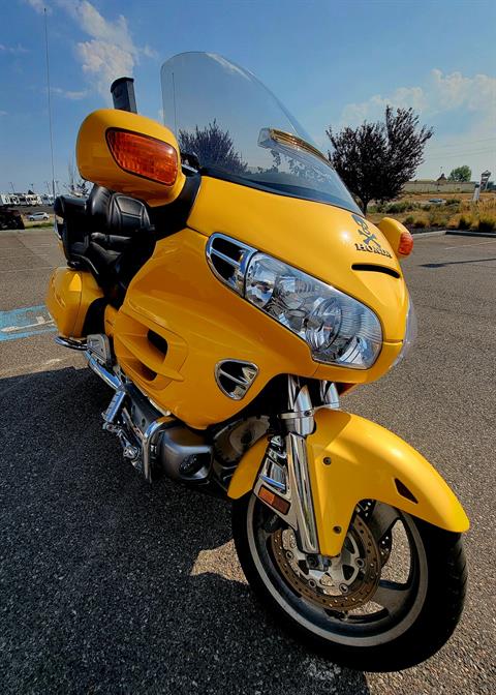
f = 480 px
the mirror housing @ <130, 155> tip-to-tip length:
0.258m
depth of the headlight lens @ <314, 312>:
1.038m
the brake disc @ <332, 572> width:
0.255m
